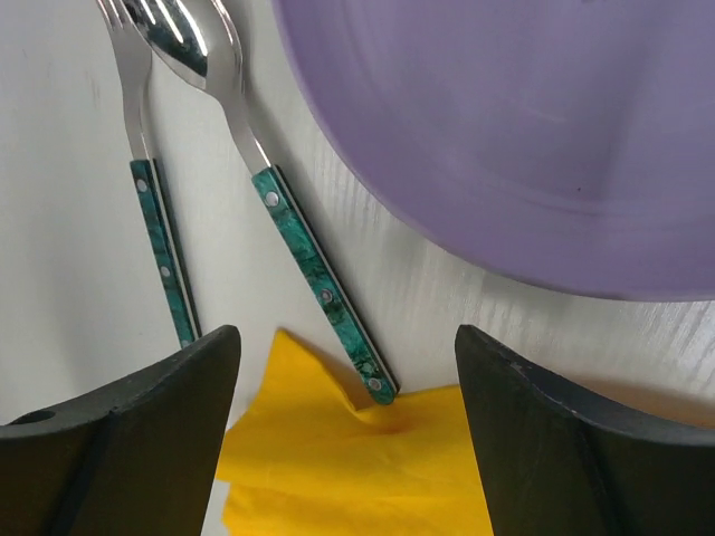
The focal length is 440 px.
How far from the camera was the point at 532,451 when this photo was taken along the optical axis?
8.7 cm

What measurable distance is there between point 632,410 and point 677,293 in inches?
2.18

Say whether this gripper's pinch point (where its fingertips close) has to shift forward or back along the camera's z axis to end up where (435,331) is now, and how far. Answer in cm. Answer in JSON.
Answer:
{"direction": "forward", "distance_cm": 2.9}

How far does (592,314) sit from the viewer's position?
14.7 centimetres

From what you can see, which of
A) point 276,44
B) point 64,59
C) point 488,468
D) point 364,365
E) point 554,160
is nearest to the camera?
point 488,468

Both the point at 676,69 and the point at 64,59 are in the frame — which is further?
the point at 64,59

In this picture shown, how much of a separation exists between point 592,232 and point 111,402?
0.136 metres

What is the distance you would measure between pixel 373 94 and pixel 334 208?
47 mm

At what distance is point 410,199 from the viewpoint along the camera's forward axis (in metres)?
0.146

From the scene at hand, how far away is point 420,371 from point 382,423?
3.5 cm

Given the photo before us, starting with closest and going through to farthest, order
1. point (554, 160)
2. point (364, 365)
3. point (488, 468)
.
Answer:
point (488, 468)
point (554, 160)
point (364, 365)

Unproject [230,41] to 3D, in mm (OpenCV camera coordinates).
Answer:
(-51, -92, 173)

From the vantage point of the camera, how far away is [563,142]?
132mm

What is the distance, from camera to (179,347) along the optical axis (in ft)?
0.865

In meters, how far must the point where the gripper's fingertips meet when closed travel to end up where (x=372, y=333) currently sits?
0.046

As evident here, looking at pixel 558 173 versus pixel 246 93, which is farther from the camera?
pixel 246 93

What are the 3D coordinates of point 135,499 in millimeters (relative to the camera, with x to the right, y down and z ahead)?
(-40, 41, 78)

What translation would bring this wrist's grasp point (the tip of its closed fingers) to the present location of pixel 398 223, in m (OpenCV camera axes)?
(0.019, -0.039, 0.020)

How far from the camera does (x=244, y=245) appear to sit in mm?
210

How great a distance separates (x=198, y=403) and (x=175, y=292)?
14.3cm

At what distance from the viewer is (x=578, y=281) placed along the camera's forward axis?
4.99 inches

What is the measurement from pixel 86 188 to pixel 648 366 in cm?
28.7

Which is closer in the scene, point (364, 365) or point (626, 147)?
point (626, 147)

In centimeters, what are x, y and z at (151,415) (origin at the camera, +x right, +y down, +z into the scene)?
(-4.0, 2.8, 8.3)

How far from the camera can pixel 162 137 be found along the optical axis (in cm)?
21.0

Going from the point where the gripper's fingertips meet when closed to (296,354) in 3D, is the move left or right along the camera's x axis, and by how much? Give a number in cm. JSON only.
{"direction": "left", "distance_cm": 2.6}

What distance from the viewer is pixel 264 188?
0.596ft
